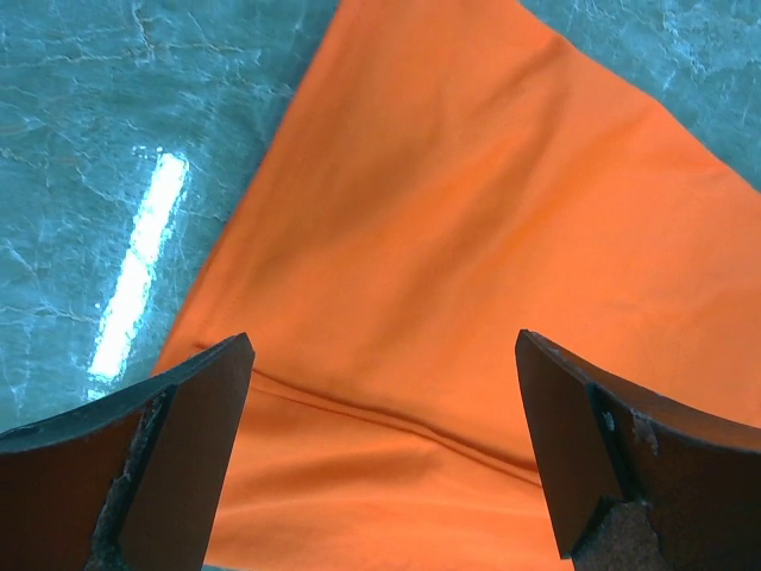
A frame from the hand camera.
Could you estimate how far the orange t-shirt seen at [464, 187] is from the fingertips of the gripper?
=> 11.9 centimeters
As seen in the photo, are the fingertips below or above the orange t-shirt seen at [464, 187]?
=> below
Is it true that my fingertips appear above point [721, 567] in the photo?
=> yes
